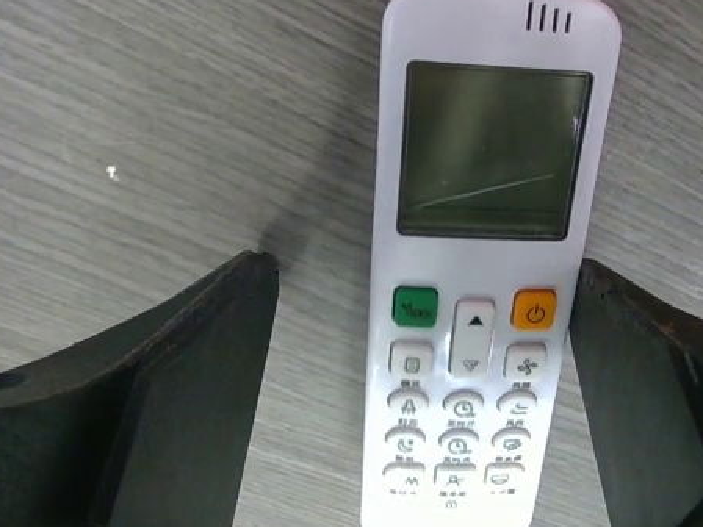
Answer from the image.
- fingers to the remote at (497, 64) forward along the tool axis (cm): 1
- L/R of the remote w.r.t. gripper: right
